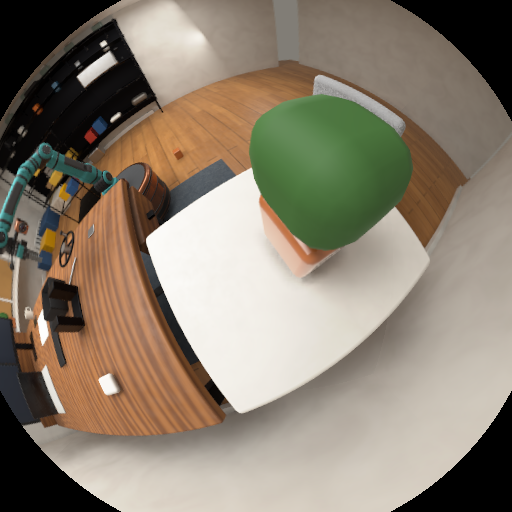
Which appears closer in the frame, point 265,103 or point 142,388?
point 142,388

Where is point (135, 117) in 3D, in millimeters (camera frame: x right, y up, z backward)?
(-2514, 2889, -2179)

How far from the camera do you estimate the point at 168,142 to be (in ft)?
5.962

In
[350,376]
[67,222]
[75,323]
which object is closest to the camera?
[75,323]

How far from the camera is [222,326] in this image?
41.7 cm

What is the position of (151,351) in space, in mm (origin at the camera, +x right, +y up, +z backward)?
(-315, -288, -404)

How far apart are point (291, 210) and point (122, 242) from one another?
643 millimetres

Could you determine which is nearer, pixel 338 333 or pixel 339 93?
pixel 338 333

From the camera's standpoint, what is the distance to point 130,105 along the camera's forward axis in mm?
1846

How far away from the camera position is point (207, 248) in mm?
479

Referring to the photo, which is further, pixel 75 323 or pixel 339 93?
pixel 339 93

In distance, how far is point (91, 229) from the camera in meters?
0.565

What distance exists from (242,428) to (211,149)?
2.388 meters

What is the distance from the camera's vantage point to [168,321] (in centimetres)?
117.6

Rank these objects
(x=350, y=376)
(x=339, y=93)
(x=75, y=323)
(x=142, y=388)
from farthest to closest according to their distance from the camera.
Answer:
(x=350, y=376) → (x=339, y=93) → (x=75, y=323) → (x=142, y=388)

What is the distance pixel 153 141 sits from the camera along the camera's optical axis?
1.906 metres

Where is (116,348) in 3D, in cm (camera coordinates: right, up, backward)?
(-49.3, -32.7, -41.4)

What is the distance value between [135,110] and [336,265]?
4269 mm

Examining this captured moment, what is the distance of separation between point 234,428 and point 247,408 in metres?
0.654

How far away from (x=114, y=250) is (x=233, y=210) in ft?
1.611

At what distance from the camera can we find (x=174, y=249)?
49.2 cm

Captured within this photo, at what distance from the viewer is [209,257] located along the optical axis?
0.471 m

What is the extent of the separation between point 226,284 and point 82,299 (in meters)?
0.708
